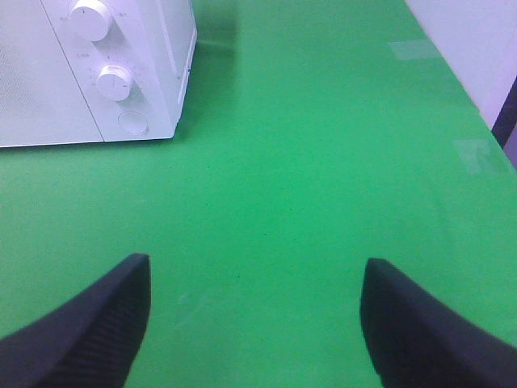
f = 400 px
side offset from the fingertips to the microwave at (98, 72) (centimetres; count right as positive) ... -17.0
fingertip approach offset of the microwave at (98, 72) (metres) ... 0.364
